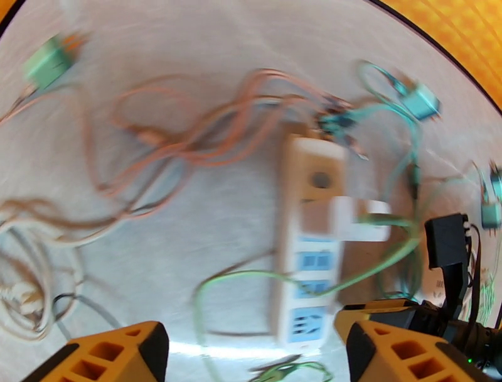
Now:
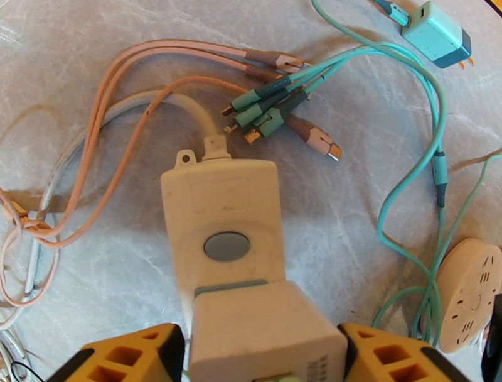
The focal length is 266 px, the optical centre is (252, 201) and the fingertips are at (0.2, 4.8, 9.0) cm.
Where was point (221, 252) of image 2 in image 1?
[317, 182]
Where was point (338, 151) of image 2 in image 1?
[365, 155]
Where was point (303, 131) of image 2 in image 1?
[351, 141]
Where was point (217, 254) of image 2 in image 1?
[315, 183]
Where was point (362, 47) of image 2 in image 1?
[382, 104]
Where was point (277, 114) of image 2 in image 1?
[340, 129]
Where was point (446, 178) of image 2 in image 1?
[419, 181]
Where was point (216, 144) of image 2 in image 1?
[315, 134]
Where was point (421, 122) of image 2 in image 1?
[406, 149]
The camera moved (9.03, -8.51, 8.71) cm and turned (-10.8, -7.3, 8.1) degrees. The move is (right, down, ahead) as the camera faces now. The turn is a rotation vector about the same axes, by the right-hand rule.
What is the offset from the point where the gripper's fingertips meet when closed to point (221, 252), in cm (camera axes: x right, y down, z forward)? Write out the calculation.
In image 1: (317, 182)
Lens distortion: small
Corrected for the turn = (317, 182) rotated by (10.8, 7.3, -8.1) degrees = (350, 116)
Shift in y = 116 - 252 = -136 px
Pixels from centre = 116 - 201 = -85 px
Depth = (focal length * move down - pixels from centre * move ahead) / shift = (266 * (-8.51) - (-85) * 8.71) / (-136) = (-2263.66 - (-740.35)) / (-136) = -1523.31 / (-136) = 11.2 cm
Right of the camera = (x - centre x) * depth / focal length = (221 - 252) * 11.2 / 266 = -1.3 cm
Down from the camera = (y - centre y) * depth / focal length = (252 - 201) * 11.2 / 266 = 2.1 cm
Offset = (right, down, depth) - fingertips = (-1.3, 2.1, 11.2) - (0.2, 4.8, 9.0) = (-1.5, -2.7, 2.2) cm
Between the fingers? no
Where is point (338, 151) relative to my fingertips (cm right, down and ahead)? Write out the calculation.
In image 1: (365, 155)
Lens distortion: too large to triangulate
Depth ≈ 13.0 cm
Right of the camera ≈ 4.4 cm
Down from the camera ≈ -2.6 cm
Offset = (right, down, depth) - fingertips = (4.4, -2.6, 13.0) - (0.2, 4.8, 9.0) = (4.2, -7.4, 4.0) cm
Between the fingers? no
